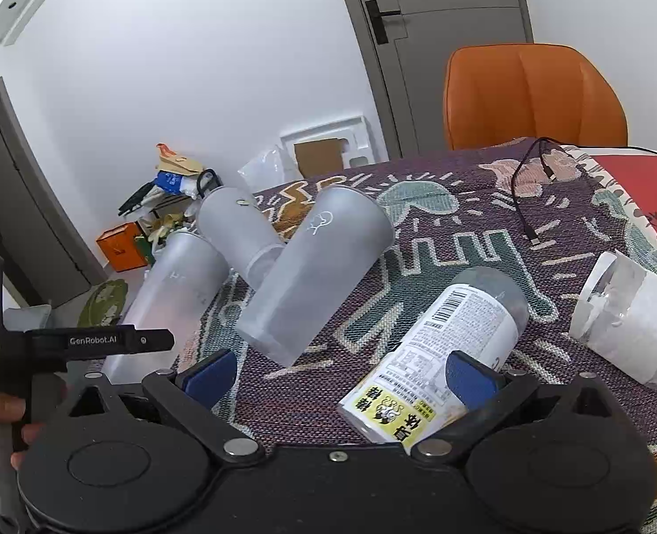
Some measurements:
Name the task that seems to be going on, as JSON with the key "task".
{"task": "using a hand-held gripper to pick up or move containers on a cloth-covered table"}
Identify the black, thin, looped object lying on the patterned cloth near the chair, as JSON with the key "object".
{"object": "cable"}
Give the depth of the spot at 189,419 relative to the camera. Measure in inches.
2.5 inches
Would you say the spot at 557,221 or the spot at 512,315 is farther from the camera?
the spot at 557,221
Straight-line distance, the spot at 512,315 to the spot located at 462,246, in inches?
5.5 inches
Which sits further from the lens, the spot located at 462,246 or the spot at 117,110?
the spot at 117,110
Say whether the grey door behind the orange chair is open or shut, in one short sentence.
The grey door is shut.
